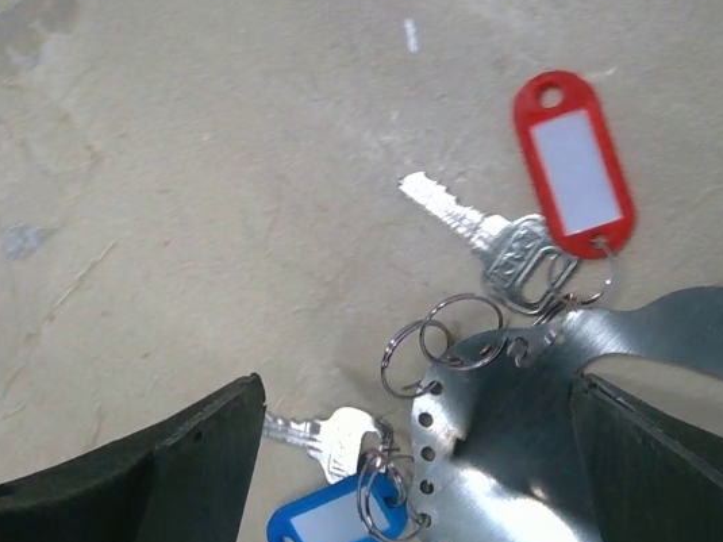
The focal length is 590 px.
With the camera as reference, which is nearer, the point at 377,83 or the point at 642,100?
the point at 642,100

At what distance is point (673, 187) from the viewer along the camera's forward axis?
13.7 centimetres

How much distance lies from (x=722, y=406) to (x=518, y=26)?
0.110 m

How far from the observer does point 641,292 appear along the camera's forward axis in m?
0.142

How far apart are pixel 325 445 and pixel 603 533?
86 millimetres

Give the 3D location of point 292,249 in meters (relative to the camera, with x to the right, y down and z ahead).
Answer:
(-0.020, -0.007, 0.181)

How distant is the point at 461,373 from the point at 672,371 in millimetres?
54

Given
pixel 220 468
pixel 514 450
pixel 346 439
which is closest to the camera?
pixel 220 468

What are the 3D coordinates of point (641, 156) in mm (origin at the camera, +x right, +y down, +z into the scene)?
(70, -29, 140)

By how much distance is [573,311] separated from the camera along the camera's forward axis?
14.9 cm

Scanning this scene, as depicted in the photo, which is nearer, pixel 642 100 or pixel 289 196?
pixel 642 100

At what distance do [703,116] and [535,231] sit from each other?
0.161 feet

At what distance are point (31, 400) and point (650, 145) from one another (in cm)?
22.7

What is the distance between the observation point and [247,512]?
7.62 inches

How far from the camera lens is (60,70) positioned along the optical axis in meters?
0.214

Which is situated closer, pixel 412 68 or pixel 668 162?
pixel 668 162

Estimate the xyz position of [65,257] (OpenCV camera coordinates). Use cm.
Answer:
(-10.3, -0.5, 21.8)

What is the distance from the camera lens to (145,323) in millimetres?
205

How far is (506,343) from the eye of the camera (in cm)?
15.4

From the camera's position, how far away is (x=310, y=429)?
0.598 feet

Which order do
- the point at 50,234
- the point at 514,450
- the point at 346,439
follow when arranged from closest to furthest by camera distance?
the point at 514,450 → the point at 346,439 → the point at 50,234

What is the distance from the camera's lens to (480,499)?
6.29 inches

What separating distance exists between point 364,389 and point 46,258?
128 mm
